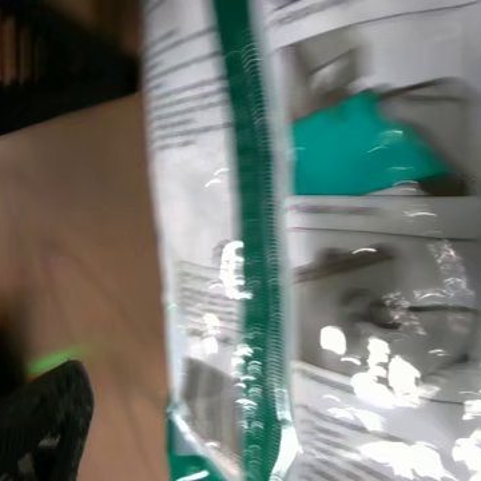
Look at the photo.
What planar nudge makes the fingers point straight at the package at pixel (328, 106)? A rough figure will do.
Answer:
Right 1 centimetre, up 6 centimetres
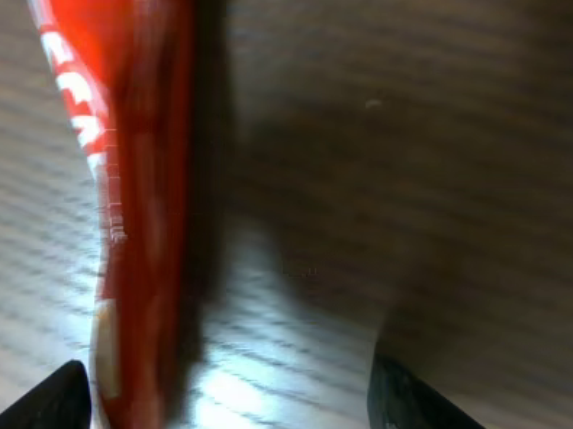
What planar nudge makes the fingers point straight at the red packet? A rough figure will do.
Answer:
Left 2 centimetres, up 7 centimetres
